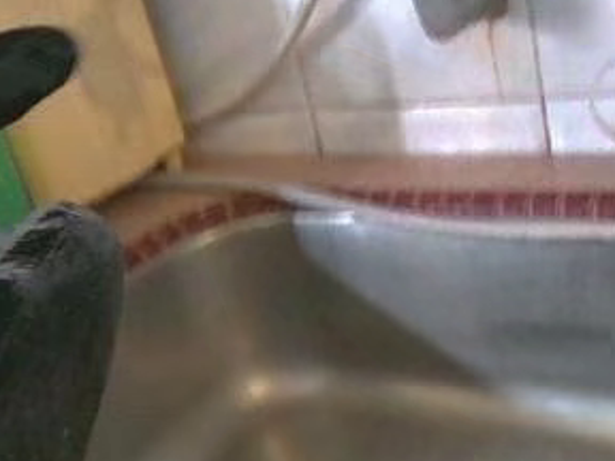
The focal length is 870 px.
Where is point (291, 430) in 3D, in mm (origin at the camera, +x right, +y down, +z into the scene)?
(-11, 141, 615)

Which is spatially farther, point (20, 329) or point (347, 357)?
point (347, 357)

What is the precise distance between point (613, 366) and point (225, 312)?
263mm

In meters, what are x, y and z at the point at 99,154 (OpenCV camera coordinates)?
(-0.151, -0.056, 0.630)

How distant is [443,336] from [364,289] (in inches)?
2.45

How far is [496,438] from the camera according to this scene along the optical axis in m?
0.544

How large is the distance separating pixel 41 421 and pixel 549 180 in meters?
0.471

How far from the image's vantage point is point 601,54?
509mm

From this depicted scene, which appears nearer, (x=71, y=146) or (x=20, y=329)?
(x=20, y=329)

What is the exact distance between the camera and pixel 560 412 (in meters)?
0.526

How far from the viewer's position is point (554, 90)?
1.758 feet

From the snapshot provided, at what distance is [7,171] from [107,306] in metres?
0.468

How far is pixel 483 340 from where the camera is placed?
1.787 feet

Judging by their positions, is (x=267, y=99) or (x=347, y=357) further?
(x=267, y=99)

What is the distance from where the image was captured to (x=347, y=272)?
0.587m

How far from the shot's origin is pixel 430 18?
487 mm

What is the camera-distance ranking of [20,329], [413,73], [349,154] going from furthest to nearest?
1. [349,154]
2. [413,73]
3. [20,329]

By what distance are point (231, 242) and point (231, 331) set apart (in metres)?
0.064

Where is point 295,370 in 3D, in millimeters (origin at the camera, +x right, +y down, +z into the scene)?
(-8, 101, 626)

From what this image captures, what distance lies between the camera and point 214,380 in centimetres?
61.4

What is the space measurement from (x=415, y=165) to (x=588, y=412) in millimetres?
200

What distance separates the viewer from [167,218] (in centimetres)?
61.9

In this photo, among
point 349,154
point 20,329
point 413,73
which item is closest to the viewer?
point 20,329
